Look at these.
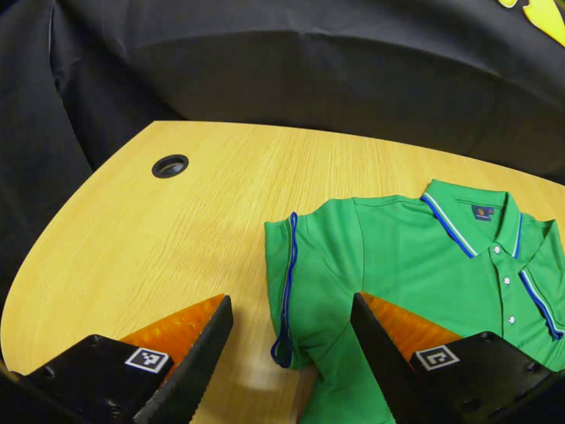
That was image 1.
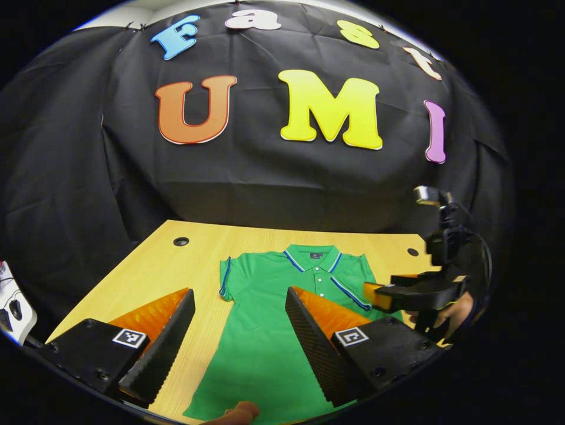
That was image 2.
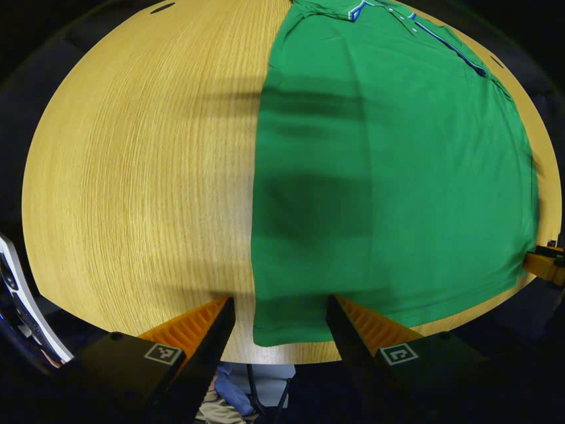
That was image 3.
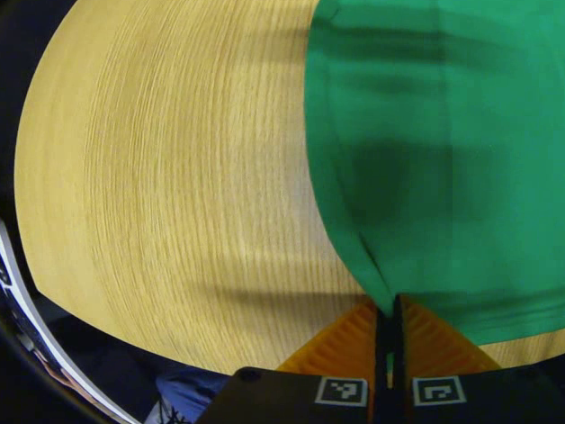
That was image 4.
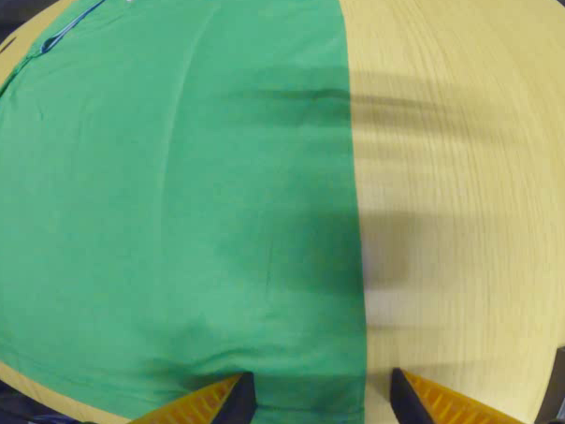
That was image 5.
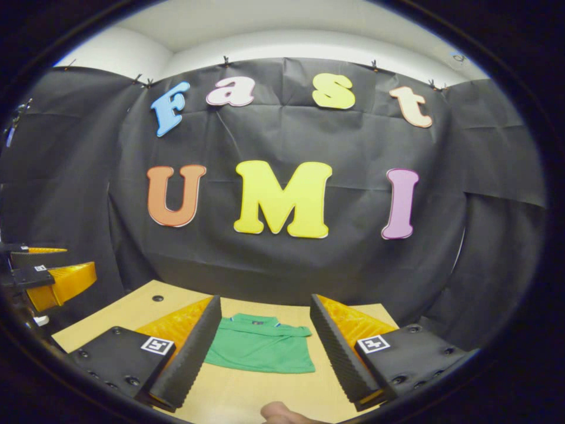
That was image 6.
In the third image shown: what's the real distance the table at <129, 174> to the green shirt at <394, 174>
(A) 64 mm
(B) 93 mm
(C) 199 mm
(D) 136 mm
C
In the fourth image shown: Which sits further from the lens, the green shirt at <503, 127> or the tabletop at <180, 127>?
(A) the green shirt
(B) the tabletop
B
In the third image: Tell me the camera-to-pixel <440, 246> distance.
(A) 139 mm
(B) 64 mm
A
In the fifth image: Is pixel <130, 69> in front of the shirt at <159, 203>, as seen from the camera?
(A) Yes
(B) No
B
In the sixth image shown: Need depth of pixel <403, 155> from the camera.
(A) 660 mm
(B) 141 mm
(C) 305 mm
A
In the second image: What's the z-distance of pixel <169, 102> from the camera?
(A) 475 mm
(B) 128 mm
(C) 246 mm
A
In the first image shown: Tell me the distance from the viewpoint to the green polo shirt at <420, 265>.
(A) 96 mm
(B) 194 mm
B
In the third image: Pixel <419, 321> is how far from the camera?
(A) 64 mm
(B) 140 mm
B
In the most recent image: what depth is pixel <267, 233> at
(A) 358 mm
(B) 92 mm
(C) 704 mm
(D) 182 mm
C
